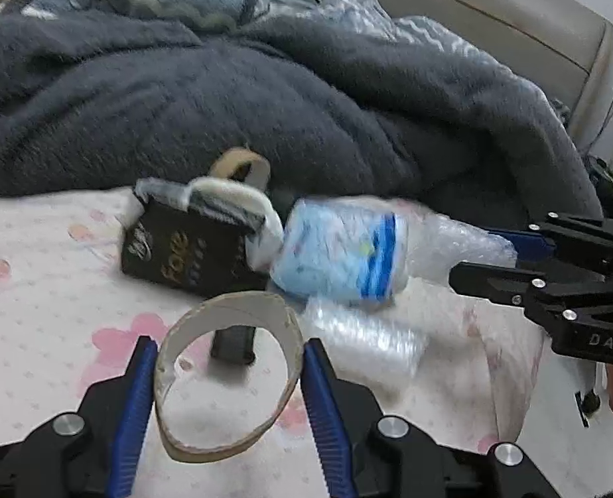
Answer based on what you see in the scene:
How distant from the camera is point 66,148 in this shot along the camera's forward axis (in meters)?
0.24

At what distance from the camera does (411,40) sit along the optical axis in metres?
1.35

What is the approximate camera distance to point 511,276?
0.616 ft

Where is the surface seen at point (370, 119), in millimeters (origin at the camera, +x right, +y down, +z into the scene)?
(66, -125, 383)

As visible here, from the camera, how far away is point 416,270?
0.21 meters

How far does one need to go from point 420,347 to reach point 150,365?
14.7 centimetres

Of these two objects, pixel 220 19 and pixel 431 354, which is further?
pixel 220 19

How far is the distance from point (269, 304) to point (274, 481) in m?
0.08

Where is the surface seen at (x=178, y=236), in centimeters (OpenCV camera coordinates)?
(-6.4, -0.6, 19.7)

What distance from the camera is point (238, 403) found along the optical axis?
0.17 m

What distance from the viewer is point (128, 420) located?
0.08m

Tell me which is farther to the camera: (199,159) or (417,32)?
(417,32)

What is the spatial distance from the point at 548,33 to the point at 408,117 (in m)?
1.58

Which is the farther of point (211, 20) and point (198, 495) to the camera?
point (211, 20)

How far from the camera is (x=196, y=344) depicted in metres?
0.19

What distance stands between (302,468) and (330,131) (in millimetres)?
273

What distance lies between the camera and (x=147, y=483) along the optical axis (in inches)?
5.18

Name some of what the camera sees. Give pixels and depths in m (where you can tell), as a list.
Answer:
- brown cardboard tape ring (232, 380)
- blue-and-white label (335, 257): 0.225 m
- dark grey fleece blanket (133, 105): 0.262 m
